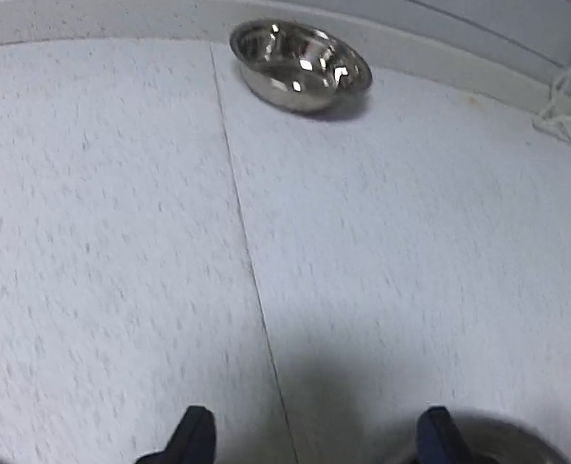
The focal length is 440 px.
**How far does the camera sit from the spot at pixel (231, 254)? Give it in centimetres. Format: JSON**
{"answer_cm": 25.5}

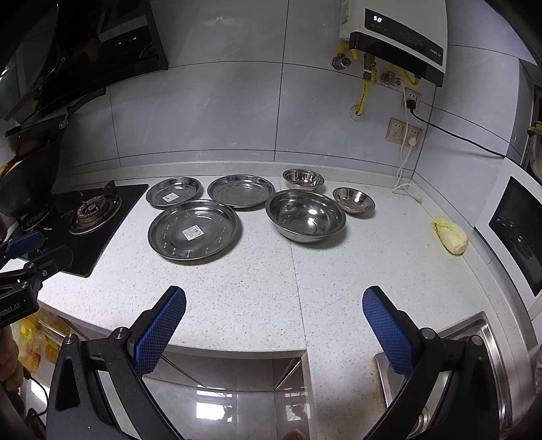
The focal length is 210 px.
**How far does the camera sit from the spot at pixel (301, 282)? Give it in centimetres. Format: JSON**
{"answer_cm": 35.3}

